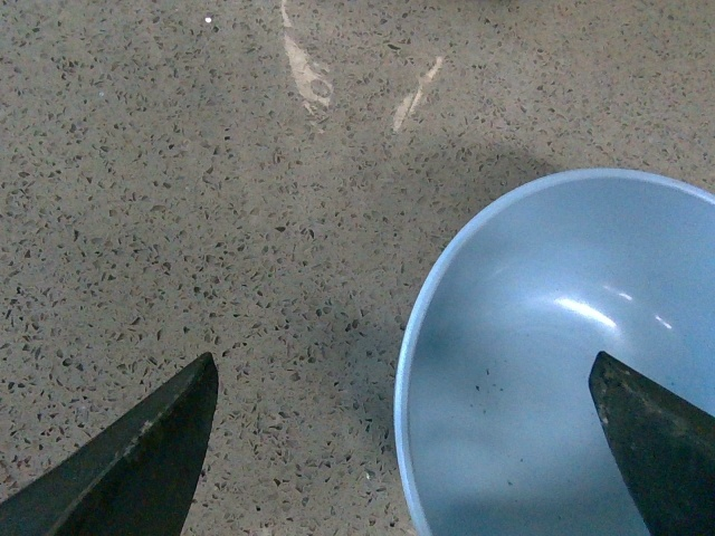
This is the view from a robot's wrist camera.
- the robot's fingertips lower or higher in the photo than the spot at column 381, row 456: Higher
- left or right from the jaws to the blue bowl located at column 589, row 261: Right
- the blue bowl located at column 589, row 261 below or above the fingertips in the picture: Above
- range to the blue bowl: 0.158 meters
